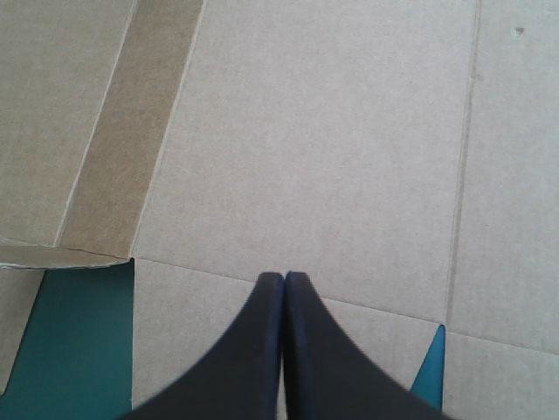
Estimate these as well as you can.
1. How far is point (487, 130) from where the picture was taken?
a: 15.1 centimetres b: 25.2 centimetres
b
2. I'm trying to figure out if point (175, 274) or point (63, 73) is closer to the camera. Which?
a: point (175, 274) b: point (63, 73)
a
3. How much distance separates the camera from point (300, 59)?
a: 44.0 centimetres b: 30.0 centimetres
b
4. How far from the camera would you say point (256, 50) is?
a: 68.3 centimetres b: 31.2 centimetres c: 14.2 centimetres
b
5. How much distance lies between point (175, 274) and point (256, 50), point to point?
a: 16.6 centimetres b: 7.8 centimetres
a
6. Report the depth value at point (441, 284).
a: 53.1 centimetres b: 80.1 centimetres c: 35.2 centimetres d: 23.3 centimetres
d
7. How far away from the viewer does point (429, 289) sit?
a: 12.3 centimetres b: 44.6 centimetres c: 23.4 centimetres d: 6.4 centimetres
c
